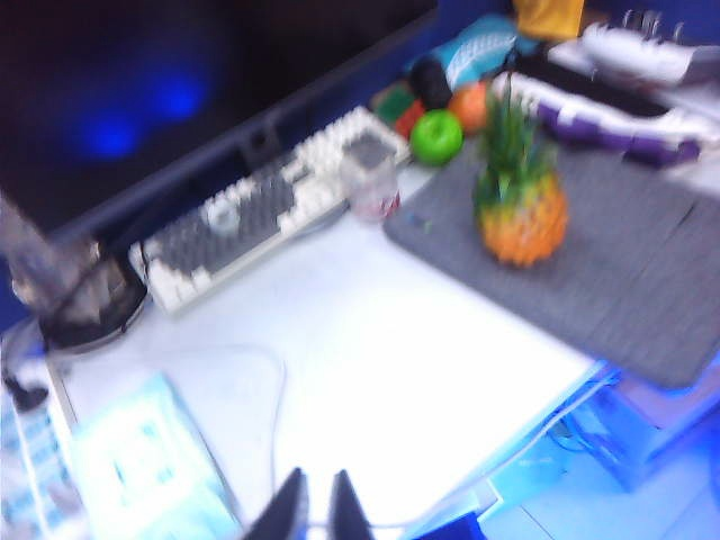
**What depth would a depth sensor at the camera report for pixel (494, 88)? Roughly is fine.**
Roughly 80 cm.

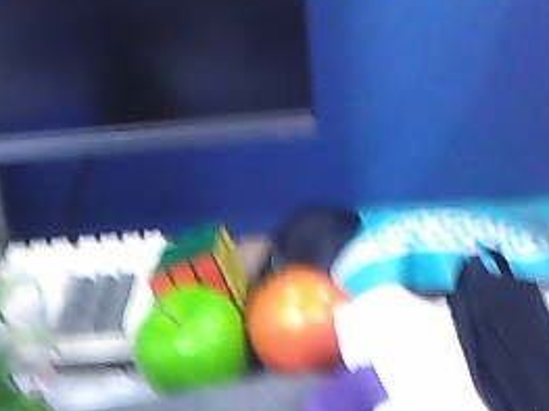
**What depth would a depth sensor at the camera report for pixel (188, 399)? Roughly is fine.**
Roughly 65 cm.

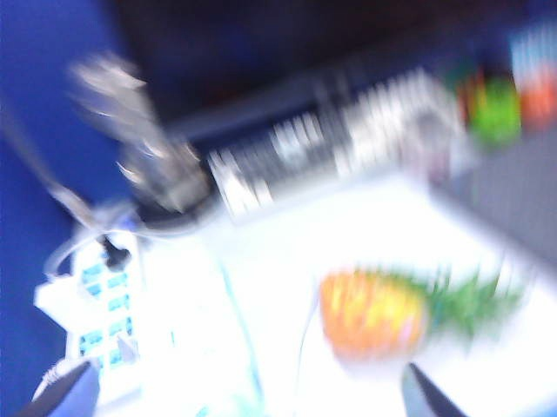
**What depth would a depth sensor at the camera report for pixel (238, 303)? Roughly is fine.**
Roughly 56 cm.

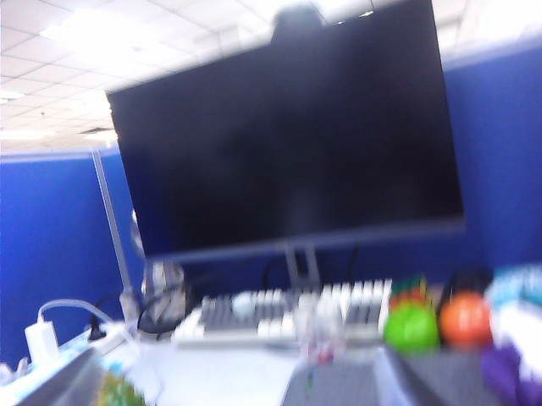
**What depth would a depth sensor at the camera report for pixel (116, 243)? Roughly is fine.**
Roughly 108 cm.

